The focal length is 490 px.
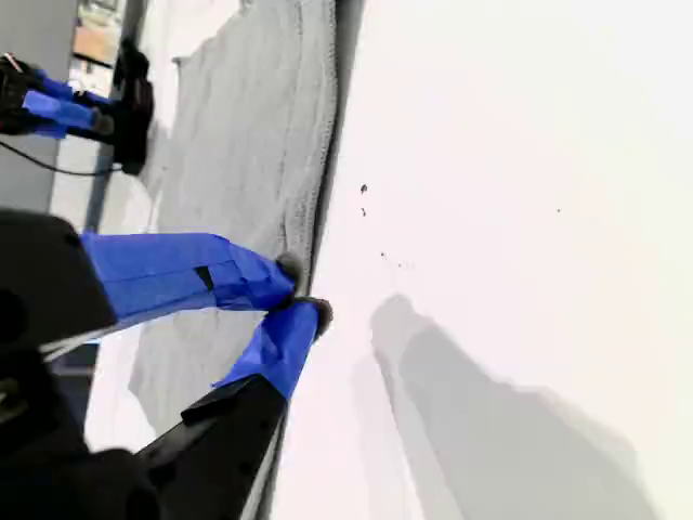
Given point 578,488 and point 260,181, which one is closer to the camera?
point 578,488

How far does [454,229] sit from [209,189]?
0.22 m

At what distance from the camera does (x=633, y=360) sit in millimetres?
90

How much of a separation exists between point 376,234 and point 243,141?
139 mm

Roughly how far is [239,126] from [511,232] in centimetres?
19.6

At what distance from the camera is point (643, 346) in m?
0.09

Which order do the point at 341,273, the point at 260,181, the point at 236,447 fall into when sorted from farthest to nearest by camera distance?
1. the point at 260,181
2. the point at 341,273
3. the point at 236,447

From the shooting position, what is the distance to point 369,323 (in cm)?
15.3

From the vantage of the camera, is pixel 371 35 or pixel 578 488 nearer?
pixel 578 488

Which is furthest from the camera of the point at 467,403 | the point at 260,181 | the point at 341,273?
the point at 260,181

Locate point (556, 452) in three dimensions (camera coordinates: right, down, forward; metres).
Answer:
(0.042, 0.039, 0.100)

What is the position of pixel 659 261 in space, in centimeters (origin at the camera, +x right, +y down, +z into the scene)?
(5.6, 0.0, 8.8)

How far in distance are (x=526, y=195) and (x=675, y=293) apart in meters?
0.04

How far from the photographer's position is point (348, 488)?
0.496 ft

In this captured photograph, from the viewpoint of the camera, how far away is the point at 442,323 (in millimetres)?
129

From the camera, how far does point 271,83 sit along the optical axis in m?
0.24

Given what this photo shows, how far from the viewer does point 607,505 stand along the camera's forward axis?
0.09 m

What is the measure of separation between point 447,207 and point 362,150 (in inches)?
1.93

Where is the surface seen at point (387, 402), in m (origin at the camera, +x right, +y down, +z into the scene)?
(0.011, 0.041, 0.142)

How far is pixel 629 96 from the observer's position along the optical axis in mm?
96

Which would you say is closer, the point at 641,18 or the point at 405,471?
the point at 641,18

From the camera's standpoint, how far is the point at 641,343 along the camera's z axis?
89 millimetres
